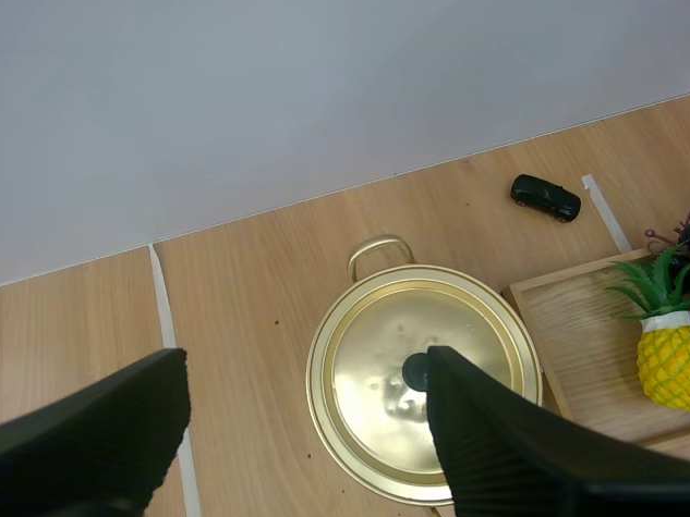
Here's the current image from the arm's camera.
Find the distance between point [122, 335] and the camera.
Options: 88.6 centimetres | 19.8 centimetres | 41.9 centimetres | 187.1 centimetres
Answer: 41.9 centimetres
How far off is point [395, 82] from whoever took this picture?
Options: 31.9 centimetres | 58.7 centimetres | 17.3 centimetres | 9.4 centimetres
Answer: 31.9 centimetres
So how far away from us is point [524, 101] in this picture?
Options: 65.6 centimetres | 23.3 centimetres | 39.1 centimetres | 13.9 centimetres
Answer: 39.1 centimetres
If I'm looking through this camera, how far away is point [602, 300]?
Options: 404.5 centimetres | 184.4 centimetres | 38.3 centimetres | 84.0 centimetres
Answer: 38.3 centimetres
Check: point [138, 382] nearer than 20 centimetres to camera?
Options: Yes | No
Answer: Yes
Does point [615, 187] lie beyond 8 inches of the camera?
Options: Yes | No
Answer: Yes
